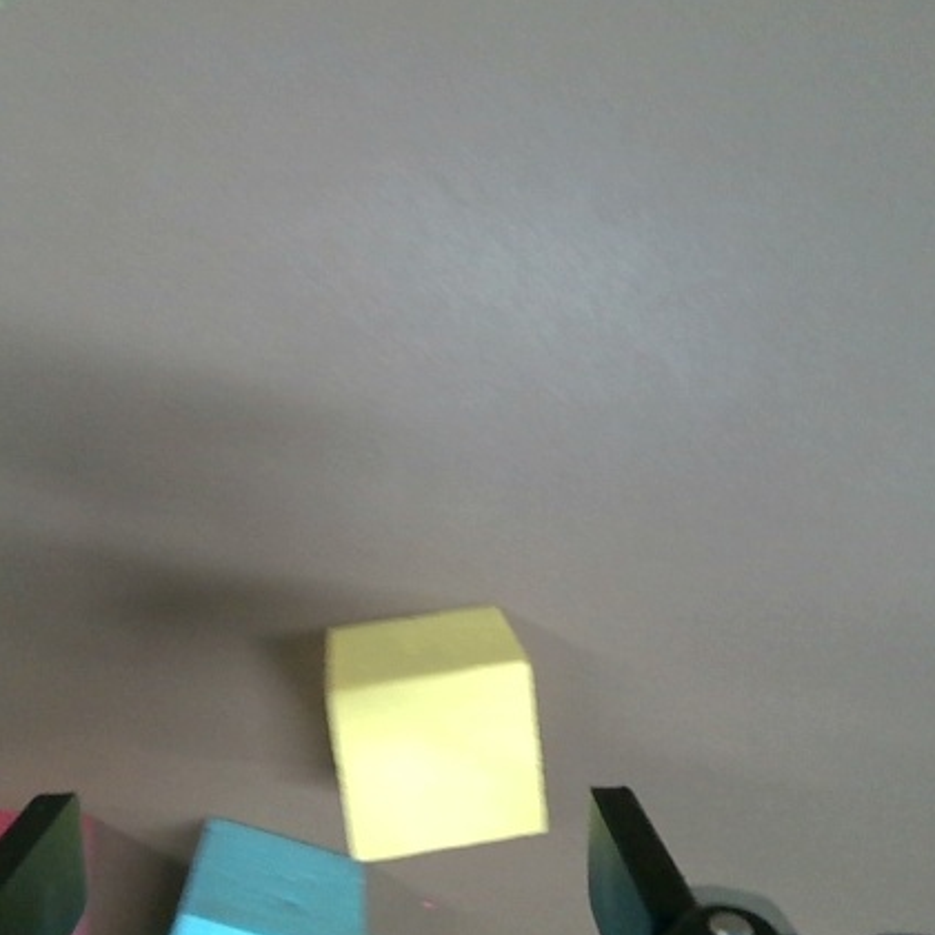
After mirroring the image horizontally, which of the two has the smaller x coordinate, the matte yellow cube at (429, 696) or the light blue block at (267, 933)?
The matte yellow cube.
Suppose the frame were flipped horizontally; would the light blue block at (267, 933) then be rightward of the matte yellow cube at (429, 696)?
Yes.
